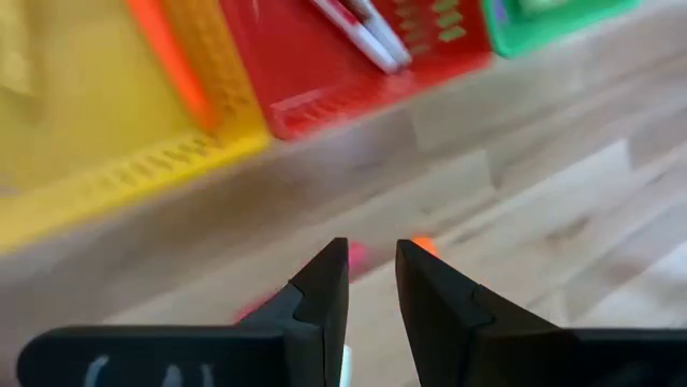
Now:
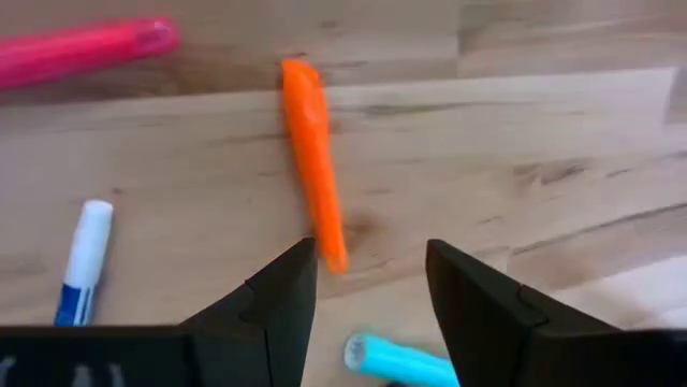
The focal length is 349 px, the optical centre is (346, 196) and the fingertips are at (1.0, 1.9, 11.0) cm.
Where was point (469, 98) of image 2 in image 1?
[508, 210]
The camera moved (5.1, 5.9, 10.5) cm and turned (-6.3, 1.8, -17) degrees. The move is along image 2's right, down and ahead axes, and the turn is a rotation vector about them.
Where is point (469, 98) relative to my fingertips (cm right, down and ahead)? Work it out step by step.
In image 1: (508, 210)
Lens distortion: small
Corrected for the turn = (508, 210) rotated by (6.3, -1.8, 17) degrees = (489, 217)
Shift in y = 217 - 98 = 119 px
Pixels from centre = 217 - 196 = 21 px
Depth = (focal length * move down - pixels from centre * move ahead) / shift = (349 * 5.9 - 21 * 10.5) / 119 = (2059.1 - 220.5) / 119 = 1838.6 / 119 = 15.5 cm
Right of the camera = (x - centre x) * depth / focal length = (469 - 346) * 15.5 / 349 = 5.5 cm
Down from the camera = (y - centre y) * depth / focal length = (98 - 196) * 15.5 / 349 = -4.4 cm
From the fingertips = (right, down, depth) - fingertips = (5.5, -4.4, 15.5) - (1.0, 1.9, 11.0) = (4.5, -6.3, 4.5) cm
If I closed now, would that point be between the fingertips? no
